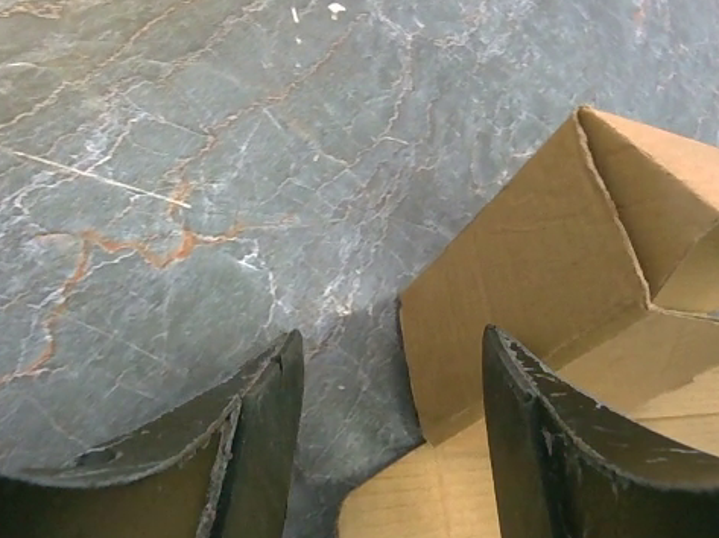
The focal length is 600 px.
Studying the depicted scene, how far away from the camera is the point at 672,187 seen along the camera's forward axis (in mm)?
115

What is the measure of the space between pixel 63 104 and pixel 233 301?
75mm

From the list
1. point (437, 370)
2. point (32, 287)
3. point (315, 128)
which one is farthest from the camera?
point (315, 128)

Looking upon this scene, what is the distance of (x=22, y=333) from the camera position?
0.148 metres

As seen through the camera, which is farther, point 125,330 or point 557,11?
point 557,11

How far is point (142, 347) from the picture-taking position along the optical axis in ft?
0.524

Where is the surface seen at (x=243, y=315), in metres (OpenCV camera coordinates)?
(-0.033, 0.014, 0.177)

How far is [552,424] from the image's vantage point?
8.8cm

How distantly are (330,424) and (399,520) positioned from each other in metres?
0.034

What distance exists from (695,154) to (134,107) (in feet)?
0.524

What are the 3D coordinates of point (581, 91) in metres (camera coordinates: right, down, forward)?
(0.126, -0.101, 0.329)

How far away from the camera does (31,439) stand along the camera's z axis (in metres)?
0.140

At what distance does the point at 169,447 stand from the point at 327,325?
0.361 ft

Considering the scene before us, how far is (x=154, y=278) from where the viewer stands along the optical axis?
169 mm

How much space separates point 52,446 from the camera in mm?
141

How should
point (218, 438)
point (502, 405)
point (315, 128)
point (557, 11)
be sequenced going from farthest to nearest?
point (557, 11)
point (315, 128)
point (502, 405)
point (218, 438)

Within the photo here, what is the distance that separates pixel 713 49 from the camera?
469 millimetres

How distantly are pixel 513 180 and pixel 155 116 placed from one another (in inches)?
4.39

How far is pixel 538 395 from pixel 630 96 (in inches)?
12.58

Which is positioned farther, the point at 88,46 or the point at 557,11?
the point at 557,11

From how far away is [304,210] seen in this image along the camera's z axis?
0.203 metres

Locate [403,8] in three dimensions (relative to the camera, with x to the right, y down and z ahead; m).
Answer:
(0.021, -0.122, 0.276)

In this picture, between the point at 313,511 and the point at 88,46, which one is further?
the point at 88,46
